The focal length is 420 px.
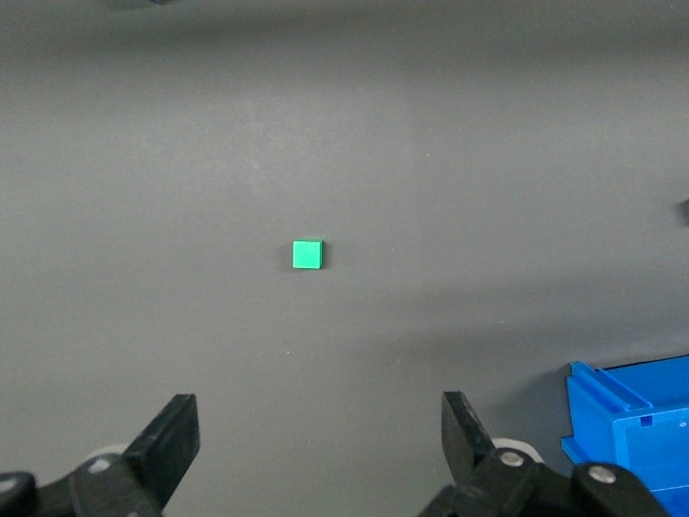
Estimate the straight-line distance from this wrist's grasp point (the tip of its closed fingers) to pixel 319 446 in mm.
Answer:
506

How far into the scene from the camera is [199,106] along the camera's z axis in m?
0.560

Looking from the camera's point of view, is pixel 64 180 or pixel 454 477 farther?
pixel 64 180

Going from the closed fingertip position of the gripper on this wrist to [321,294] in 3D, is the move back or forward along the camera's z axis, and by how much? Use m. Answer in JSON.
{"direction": "forward", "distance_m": 0.428}

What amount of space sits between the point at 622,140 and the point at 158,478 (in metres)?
0.642

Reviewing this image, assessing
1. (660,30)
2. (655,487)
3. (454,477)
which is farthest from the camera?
(655,487)

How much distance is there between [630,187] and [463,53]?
0.288m

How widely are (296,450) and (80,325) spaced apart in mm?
370

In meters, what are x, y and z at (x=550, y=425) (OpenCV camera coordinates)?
(0.297, 0.239, 0.607)

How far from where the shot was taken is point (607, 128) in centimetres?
54.8

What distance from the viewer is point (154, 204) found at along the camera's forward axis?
0.581m

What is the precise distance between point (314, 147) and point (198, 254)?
222mm

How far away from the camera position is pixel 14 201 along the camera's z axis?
58.6cm

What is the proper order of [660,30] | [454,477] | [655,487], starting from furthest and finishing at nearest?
[655,487] > [660,30] > [454,477]

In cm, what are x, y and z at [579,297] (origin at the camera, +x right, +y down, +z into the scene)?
(32.5, 4.9, 58.1)

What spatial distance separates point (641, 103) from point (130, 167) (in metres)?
0.691

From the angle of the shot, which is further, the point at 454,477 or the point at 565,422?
the point at 565,422

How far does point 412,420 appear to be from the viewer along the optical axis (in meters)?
0.613

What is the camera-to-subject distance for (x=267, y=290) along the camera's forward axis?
0.594 metres

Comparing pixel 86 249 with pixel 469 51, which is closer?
pixel 469 51

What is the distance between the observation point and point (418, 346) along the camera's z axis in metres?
0.597

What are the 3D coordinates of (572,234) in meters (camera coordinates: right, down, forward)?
(0.308, -0.040, 0.569)

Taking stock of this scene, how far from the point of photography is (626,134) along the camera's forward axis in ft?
1.799

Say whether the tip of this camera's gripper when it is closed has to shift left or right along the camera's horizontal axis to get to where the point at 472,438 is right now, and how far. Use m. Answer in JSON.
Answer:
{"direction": "right", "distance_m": 0.046}

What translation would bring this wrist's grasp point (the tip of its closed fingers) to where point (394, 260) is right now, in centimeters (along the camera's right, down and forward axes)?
(7.5, -6.6, 41.7)

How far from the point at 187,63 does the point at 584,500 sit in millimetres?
621

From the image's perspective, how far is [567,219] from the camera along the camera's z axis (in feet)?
1.859
